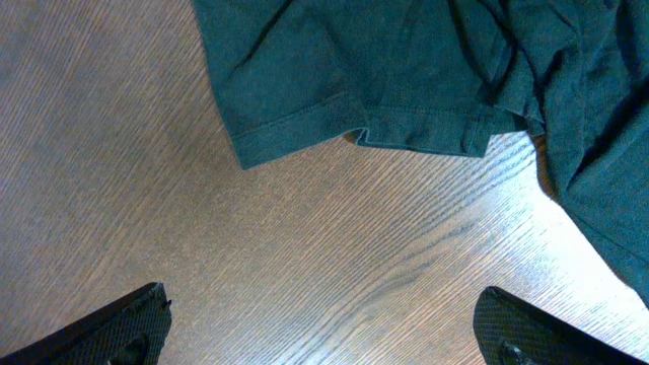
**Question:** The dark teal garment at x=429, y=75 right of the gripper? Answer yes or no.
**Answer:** Yes.

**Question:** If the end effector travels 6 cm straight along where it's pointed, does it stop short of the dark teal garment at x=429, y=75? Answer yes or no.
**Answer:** Yes.

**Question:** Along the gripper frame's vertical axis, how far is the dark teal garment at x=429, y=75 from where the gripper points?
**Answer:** Up: 4.7 cm.

